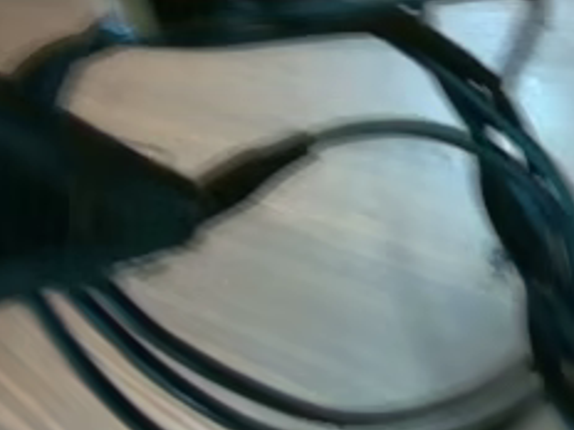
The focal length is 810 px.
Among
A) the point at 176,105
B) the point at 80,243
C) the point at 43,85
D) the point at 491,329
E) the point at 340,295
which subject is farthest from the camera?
the point at 176,105

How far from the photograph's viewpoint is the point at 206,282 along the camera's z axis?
0.516 meters

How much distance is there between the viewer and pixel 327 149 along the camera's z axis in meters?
0.453

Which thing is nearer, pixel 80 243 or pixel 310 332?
pixel 80 243

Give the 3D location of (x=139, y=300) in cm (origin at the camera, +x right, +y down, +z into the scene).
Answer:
(-9.4, 5.8, 56.4)

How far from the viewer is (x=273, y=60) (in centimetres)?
49.8

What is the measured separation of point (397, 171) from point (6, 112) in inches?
9.63

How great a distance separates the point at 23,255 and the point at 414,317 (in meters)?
0.231

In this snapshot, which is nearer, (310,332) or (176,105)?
(310,332)

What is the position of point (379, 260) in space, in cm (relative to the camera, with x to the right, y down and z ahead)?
(4.9, 2.4, 41.5)

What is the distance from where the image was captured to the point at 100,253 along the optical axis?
0.200m

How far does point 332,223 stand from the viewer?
44.4 centimetres

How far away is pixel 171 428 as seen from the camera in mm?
523

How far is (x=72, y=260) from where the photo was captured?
20.1 centimetres

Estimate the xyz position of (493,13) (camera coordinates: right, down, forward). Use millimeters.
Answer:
(100, -98, 384)

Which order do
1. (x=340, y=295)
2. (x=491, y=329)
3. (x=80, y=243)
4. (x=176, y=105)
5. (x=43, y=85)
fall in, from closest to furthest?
(x=80, y=243) → (x=43, y=85) → (x=491, y=329) → (x=340, y=295) → (x=176, y=105)

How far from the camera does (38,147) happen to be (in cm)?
20.1

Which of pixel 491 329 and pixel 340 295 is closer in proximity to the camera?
pixel 491 329

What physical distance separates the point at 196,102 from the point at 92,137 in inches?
13.74

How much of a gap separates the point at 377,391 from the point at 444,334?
51 mm

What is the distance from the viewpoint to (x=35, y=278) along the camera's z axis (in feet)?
0.667

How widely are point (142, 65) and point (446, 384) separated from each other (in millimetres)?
338

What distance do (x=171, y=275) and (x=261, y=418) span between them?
0.123m
